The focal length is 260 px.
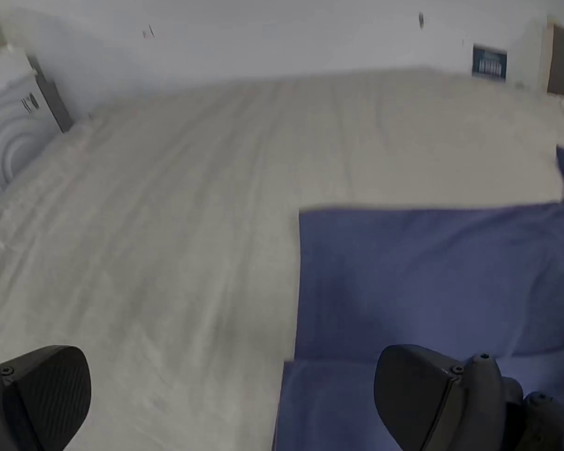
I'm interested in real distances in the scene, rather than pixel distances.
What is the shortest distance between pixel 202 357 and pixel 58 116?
4.569 feet

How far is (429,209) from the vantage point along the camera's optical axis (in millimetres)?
297

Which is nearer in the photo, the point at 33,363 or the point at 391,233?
the point at 33,363

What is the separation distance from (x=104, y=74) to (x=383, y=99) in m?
1.092

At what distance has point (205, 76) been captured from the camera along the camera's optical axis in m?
0.863

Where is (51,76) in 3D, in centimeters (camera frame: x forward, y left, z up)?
(80.2, 109.0, 74.8)

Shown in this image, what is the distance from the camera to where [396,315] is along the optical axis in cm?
22.0

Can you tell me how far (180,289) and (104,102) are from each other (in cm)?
116.1

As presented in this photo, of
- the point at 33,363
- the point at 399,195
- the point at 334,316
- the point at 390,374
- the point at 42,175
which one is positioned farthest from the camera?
the point at 42,175

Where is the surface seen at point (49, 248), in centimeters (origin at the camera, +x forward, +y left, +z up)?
(31.4, 37.6, -4.2)

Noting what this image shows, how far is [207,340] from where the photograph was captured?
0.714 feet

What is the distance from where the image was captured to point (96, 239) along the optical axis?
31.8 centimetres

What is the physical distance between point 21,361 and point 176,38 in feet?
3.476

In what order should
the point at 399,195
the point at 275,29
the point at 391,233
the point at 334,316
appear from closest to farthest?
the point at 334,316 → the point at 391,233 → the point at 399,195 → the point at 275,29

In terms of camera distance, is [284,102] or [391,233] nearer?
[391,233]

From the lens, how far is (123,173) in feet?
1.435

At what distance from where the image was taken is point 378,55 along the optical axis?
76.0 cm

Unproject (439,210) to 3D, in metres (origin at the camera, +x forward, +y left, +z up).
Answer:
(0.295, -0.197, 0.017)

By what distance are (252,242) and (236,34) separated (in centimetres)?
82.3

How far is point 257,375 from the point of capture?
0.195 meters

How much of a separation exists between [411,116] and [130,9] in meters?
1.010

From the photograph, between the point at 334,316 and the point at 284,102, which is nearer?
the point at 334,316

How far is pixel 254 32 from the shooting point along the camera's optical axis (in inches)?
29.09
